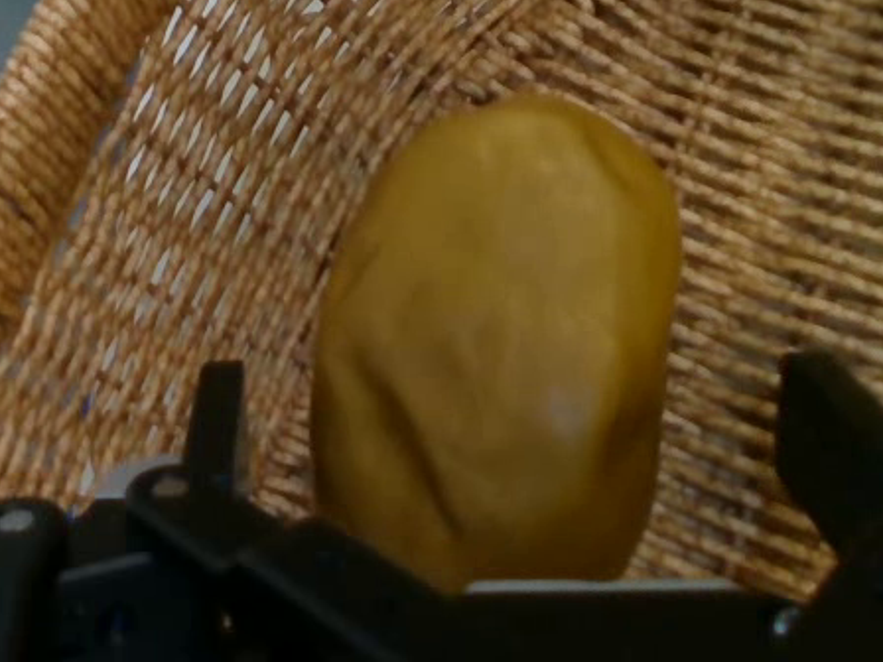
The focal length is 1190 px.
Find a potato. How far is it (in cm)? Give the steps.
Pixel: (499, 335)
Endpoints: (318, 322), (667, 360)
Apparent span = sqrt((667 - 318)^2 + (360 - 322)^2) = 351 px
Actual span: about 5.2 cm
Distance = focal length * actual span / apparent span = 1190 * 5.2 / 351 = 17.6 cm
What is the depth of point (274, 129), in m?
0.24
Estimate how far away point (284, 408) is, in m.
0.23
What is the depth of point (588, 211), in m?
0.17
